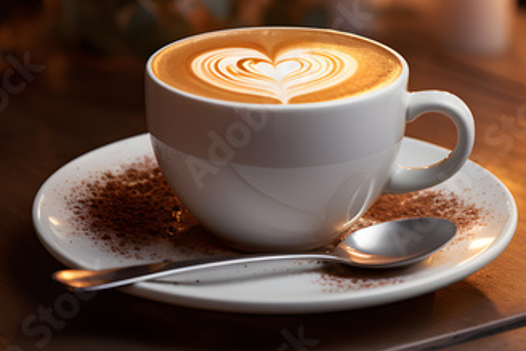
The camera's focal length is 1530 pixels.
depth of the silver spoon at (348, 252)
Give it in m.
roughly 0.502 m
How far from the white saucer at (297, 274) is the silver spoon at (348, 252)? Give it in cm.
roughly 1.9 cm
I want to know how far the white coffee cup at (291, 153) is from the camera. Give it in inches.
roughly 19.4 in
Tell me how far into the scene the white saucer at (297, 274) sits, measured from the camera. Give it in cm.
roughly 49.5 cm
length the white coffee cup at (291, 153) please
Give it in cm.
roughly 10.3 cm
